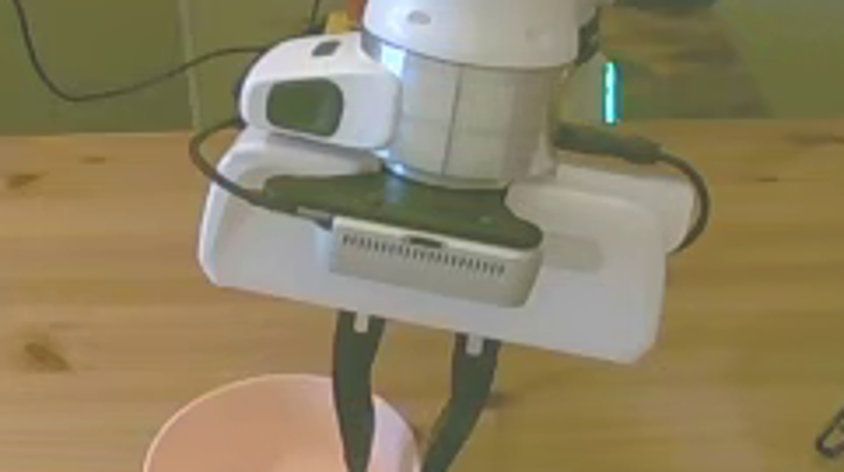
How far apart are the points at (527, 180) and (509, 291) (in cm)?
5.0
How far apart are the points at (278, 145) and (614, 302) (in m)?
0.153
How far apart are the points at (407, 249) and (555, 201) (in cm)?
6.5
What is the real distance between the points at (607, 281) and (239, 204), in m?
0.156
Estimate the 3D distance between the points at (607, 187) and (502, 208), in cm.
4.3
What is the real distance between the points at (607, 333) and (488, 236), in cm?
6.4
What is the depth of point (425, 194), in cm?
55.7
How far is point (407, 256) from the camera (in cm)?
58.3
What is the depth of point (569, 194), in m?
0.560
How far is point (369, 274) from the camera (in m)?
0.589
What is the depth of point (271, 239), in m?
0.591
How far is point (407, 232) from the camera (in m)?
0.579
